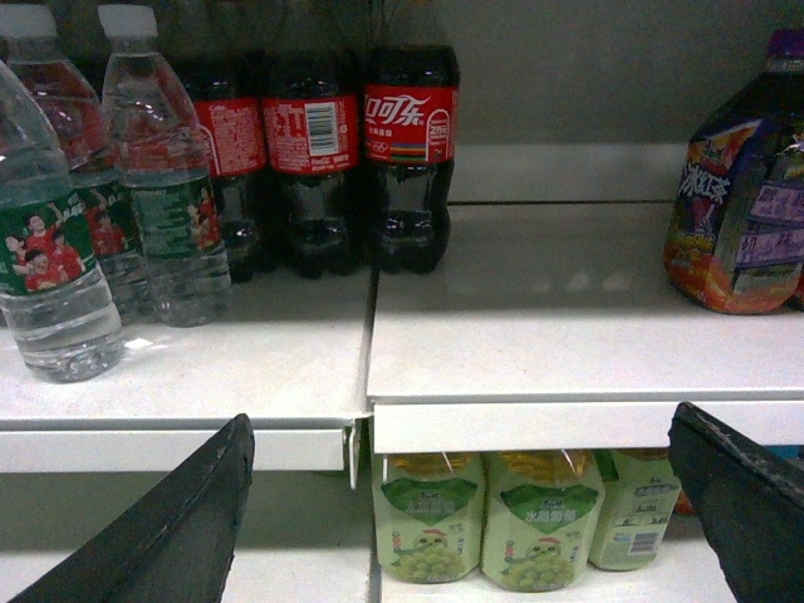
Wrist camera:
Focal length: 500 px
The cola bottle at pixel 415,74 within 9.2 inches of the fingers' ends? Answer in JSON.
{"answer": false}
